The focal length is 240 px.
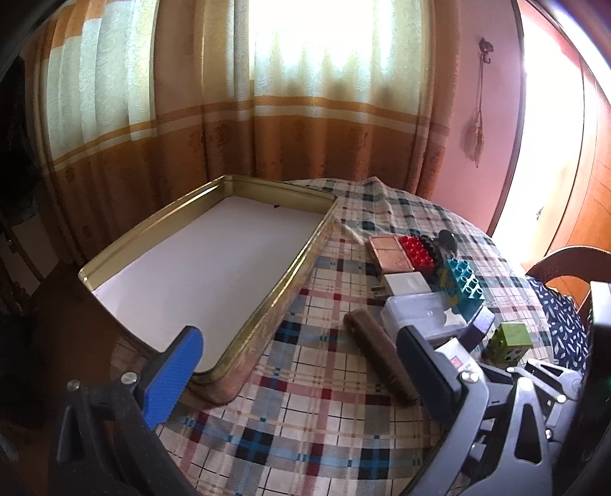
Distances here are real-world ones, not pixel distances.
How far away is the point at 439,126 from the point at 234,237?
674 millimetres

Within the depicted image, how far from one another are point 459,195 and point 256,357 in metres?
1.024

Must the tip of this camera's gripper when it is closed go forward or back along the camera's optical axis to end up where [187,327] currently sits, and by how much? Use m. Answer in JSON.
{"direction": "back", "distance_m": 0.032}

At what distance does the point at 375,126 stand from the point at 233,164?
48.0cm

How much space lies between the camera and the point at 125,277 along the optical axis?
0.693 ft

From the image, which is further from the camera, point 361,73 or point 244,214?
point 361,73

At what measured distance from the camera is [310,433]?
0.127 m

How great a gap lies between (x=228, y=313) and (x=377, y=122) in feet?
2.358

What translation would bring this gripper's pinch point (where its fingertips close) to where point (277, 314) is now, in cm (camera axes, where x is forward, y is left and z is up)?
(5.1, 1.7, -0.8)

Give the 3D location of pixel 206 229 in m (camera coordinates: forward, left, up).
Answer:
(0.304, 0.127, 0.044)

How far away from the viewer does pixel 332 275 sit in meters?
0.264

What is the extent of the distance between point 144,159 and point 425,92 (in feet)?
3.159

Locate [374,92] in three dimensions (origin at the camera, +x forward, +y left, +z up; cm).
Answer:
(55.1, -23.2, 51.9)

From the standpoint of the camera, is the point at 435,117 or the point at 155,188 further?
the point at 155,188

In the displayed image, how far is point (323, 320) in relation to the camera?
0.214m

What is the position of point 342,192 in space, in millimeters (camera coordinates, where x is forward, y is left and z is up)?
(440, -85, 135)

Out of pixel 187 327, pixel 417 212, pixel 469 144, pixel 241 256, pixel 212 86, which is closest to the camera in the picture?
pixel 187 327

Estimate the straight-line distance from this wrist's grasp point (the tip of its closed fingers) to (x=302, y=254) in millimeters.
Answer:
83

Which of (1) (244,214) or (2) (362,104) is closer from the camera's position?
(1) (244,214)

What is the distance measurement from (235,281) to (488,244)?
0.412 meters

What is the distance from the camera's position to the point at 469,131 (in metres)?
0.623

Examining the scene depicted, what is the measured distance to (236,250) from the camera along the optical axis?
0.273 metres

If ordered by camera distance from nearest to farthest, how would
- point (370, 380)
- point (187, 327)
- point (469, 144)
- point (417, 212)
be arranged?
point (187, 327)
point (370, 380)
point (417, 212)
point (469, 144)

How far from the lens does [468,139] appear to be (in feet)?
2.104

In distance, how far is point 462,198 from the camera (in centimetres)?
80.7

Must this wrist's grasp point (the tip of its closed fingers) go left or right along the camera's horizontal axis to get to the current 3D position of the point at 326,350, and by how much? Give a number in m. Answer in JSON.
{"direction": "right", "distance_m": 0.024}

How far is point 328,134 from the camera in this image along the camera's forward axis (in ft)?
2.122
